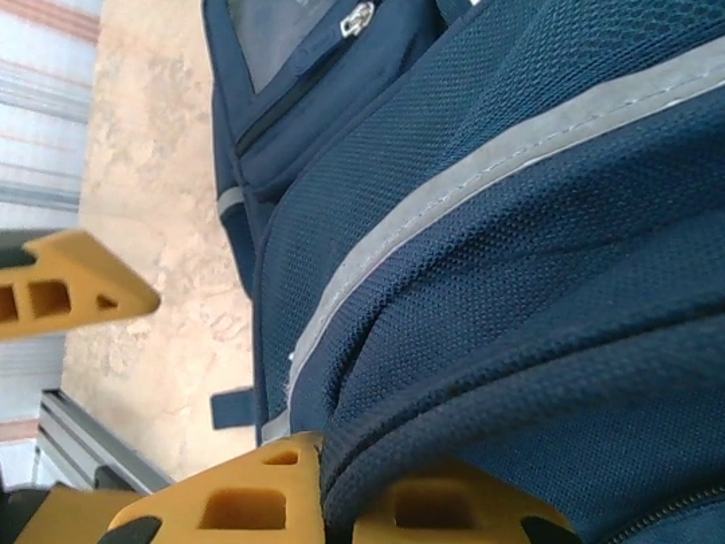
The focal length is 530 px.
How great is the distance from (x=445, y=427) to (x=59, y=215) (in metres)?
0.722

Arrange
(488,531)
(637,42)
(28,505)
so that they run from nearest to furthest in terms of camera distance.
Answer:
(488,531)
(637,42)
(28,505)

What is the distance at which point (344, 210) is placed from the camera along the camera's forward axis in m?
0.144

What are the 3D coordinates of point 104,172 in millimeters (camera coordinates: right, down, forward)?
(-287, -110, 570)

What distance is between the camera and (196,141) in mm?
434

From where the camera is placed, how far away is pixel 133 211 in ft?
1.677

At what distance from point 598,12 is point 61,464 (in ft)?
2.312

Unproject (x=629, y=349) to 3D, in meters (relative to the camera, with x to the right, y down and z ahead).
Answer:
(0.026, 0.008, 0.053)

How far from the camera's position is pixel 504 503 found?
6.7cm

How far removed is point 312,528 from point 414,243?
0.043 meters

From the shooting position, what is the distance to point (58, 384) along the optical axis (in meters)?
0.683

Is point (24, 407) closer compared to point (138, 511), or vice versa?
point (138, 511)

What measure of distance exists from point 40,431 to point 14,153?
0.353m

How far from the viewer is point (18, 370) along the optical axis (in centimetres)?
64.6

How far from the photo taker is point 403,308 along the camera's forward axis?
85 millimetres

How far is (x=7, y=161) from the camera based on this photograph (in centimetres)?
60.8

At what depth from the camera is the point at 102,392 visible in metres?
0.536

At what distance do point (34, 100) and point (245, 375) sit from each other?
494 mm

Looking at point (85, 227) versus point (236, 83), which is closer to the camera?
point (236, 83)

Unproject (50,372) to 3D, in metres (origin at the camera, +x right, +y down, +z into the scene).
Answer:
(-0.410, 0.132, 0.673)

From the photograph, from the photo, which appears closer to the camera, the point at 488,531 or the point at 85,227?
the point at 488,531

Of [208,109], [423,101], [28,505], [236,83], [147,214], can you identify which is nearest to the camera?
[423,101]
